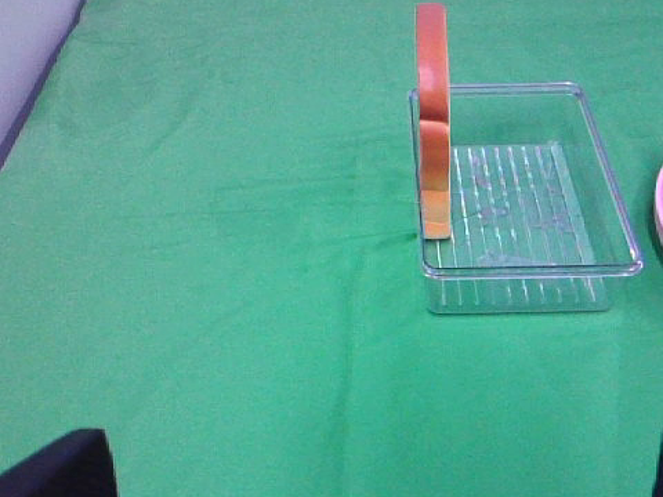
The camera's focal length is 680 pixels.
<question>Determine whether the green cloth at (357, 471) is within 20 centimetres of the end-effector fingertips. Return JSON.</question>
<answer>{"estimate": false}</answer>
